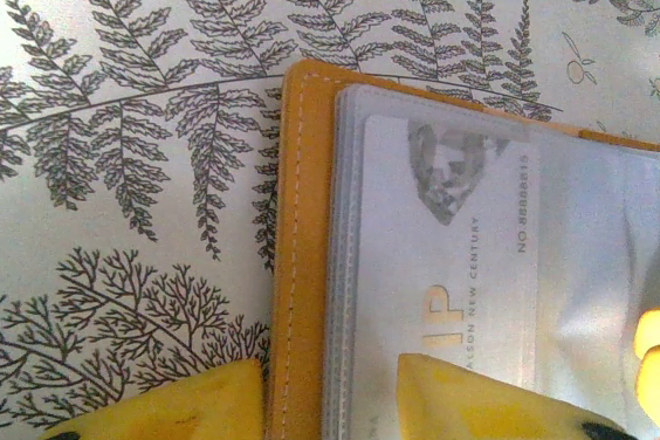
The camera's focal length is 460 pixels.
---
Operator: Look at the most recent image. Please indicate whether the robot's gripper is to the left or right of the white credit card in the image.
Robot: Left
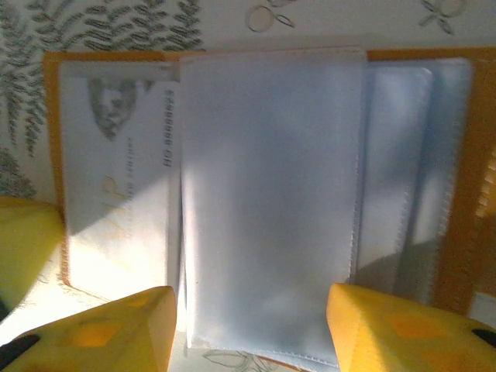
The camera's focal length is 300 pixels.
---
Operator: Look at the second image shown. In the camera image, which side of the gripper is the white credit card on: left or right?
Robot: Left
